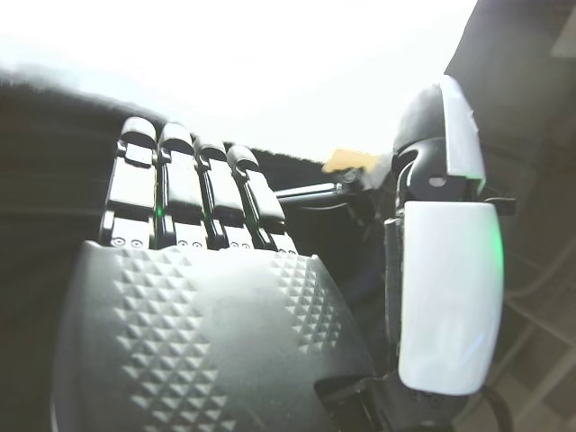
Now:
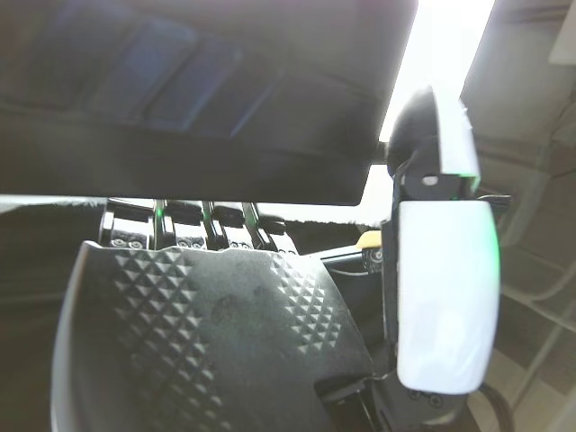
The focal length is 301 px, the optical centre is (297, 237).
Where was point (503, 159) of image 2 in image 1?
[496, 153]
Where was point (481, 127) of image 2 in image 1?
[478, 118]
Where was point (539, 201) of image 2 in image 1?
[527, 198]
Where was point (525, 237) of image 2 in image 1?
[509, 233]
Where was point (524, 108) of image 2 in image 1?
[522, 102]
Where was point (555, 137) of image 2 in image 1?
[550, 134]
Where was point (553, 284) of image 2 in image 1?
[532, 282]
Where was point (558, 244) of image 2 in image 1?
[540, 242]
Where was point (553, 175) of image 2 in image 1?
[543, 172]
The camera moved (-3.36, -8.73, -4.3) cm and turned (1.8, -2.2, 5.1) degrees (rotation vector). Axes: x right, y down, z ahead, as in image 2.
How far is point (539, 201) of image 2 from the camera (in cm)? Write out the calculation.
In image 1: (527, 198)
Lens distortion: too large to triangulate
Depth: about 174.1 cm
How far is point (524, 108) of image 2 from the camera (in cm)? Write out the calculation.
In image 1: (522, 102)
Lens distortion: too large to triangulate
Depth: about 163.9 cm
